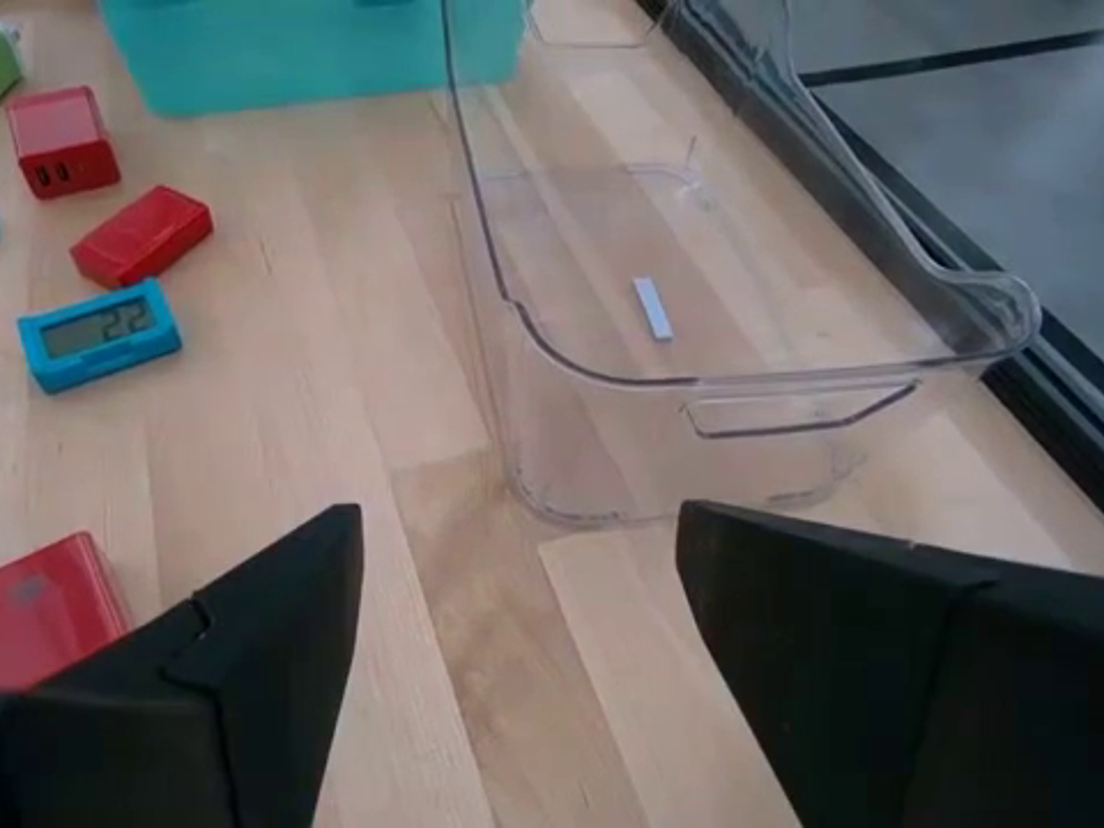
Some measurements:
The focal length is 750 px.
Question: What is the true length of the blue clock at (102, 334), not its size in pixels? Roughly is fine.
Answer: 62 mm

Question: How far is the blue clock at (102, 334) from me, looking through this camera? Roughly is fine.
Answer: 333 mm

